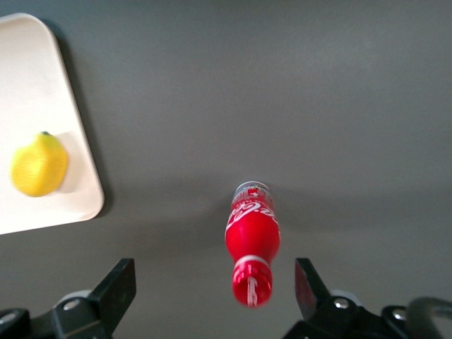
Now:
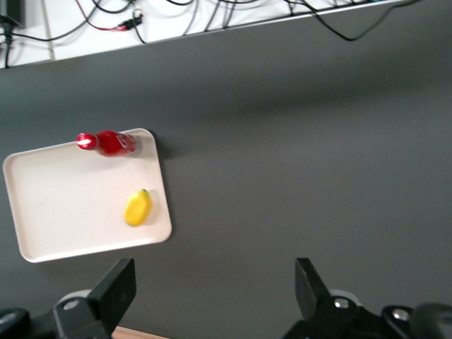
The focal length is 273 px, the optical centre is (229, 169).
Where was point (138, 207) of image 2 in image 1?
[33, 166]
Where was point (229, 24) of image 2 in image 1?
out of view
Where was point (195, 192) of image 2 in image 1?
[140, 136]
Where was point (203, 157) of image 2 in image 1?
[147, 69]
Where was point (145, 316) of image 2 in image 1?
hidden
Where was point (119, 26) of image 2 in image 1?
out of view
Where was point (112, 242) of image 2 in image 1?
[13, 222]
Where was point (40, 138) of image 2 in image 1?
out of view
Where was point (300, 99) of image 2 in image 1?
out of view
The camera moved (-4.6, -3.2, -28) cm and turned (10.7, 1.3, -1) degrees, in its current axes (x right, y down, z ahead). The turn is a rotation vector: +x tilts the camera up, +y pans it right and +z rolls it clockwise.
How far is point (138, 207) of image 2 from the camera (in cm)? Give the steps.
In image 1: (33, 166)
Lens distortion: small
Corrected for the turn = (33, 166) rotated by (-10.7, -1.3, 1) degrees = (20, 214)
Parallax in x = 20 - 138 = -118 px
Pixels from centre = 20 - 229 = -209 px
Depth = (focal length * move right - pixels from centre * move ahead) / parallax = (273 * (-4.6) - (-209) * (-28)) / (-118) = (-1255.8 - 5852) / (-118) = -7107.8 / (-118) = 60.2 cm
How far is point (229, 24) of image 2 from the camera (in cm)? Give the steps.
In image 1: out of view, so can't triangulate
Estimated depth: about 62.2 cm
